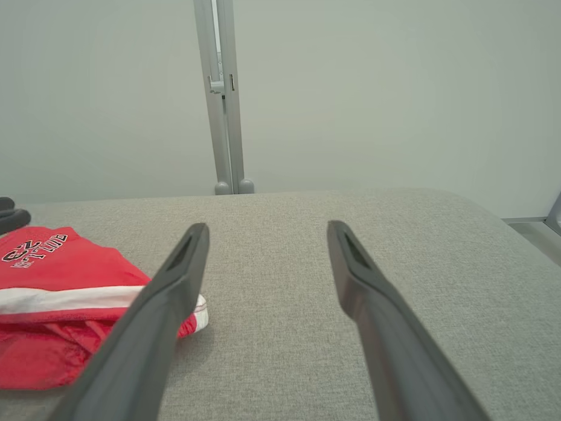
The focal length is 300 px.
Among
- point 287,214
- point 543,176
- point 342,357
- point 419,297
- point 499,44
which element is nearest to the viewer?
point 342,357

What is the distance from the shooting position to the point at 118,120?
638 mm

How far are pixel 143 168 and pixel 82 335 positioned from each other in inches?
22.16

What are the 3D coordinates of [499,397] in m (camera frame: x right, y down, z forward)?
(0.149, 0.128, 0.208)

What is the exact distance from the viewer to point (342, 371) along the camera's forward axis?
0.727 ft

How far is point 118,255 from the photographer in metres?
0.273

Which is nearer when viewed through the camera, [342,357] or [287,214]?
[342,357]

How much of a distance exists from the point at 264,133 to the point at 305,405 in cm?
58.6

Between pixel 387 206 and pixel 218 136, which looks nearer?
pixel 387 206

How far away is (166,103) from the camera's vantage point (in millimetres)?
631

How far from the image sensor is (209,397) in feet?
0.663

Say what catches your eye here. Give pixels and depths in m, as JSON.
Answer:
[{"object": "garment", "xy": [22, 275], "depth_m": 0.251}]

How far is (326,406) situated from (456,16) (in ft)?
2.424

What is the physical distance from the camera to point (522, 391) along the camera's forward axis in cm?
21.1

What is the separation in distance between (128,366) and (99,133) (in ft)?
2.410

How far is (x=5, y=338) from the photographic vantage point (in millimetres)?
207

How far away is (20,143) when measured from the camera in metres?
0.637

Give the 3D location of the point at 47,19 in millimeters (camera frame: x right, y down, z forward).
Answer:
(-458, -379, 527)
